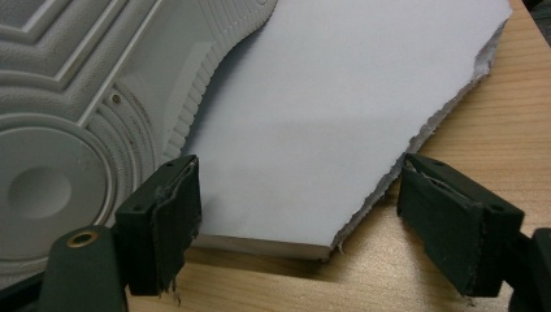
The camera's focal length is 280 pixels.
closer: the spot at pixel (35, 121) or the spot at pixel (198, 150):
the spot at pixel (35, 121)
the spot at pixel (131, 53) range from camera:
10.5 cm
depth reading for the counter at (480, 130):
11.6 cm
